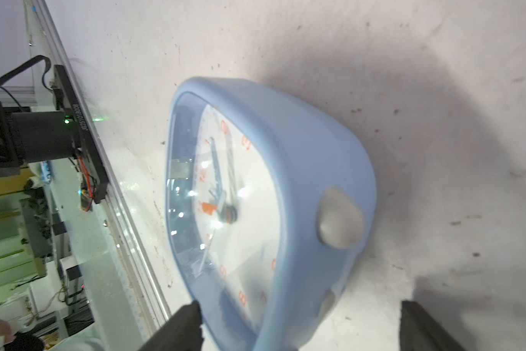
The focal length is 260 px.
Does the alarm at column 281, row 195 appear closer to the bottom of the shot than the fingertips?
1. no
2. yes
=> 1
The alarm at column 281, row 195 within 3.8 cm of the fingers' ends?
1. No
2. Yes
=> 1
